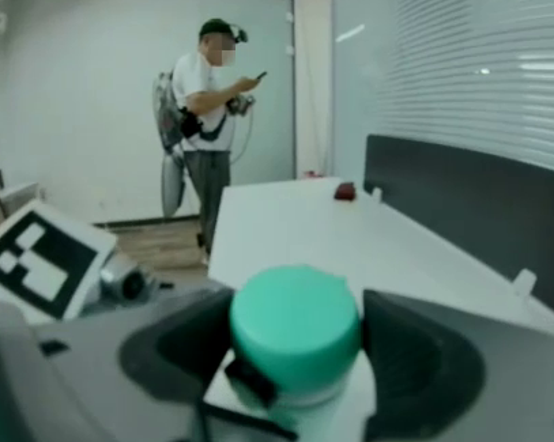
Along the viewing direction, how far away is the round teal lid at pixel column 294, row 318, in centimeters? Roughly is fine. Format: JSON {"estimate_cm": 8}
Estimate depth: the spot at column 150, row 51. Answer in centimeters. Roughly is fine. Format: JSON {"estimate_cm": 154}
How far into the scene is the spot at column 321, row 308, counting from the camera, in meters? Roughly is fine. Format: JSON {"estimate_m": 0.08}
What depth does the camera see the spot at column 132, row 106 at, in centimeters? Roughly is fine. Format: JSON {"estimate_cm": 176}
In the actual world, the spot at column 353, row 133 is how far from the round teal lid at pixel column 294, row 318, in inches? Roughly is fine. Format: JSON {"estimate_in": 38}
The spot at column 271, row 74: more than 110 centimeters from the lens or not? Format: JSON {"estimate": true}
